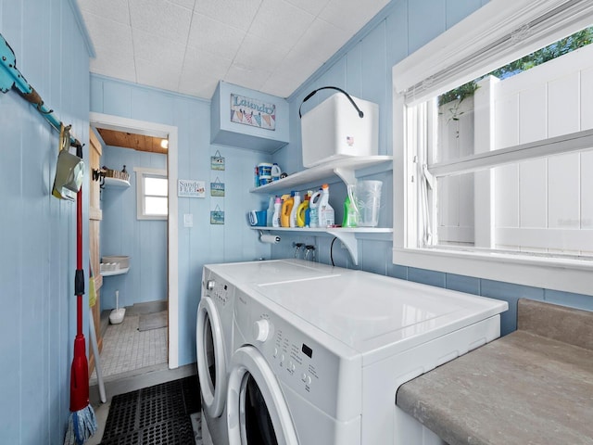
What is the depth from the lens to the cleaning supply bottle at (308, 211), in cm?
174.6
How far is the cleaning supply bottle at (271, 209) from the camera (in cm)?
231.8
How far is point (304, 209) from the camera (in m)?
1.79
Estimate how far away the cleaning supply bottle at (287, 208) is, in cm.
199.6
